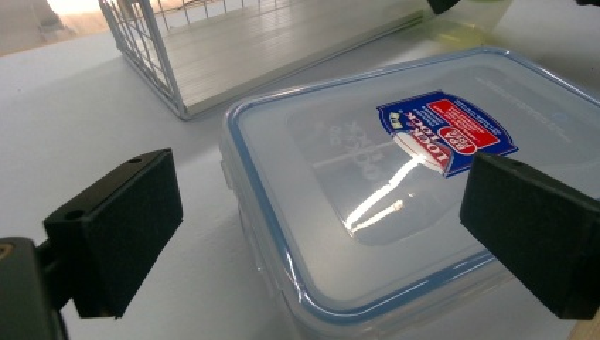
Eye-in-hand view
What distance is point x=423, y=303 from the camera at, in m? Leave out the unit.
0.10

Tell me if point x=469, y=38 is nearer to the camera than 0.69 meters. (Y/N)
Y

